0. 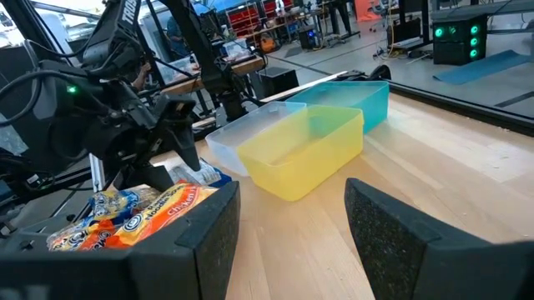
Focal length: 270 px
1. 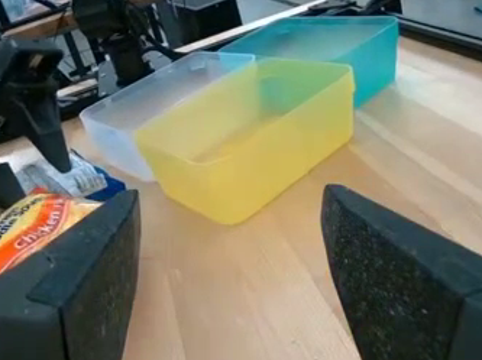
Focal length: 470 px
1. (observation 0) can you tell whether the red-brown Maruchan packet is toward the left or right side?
left
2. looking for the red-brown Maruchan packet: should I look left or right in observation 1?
left
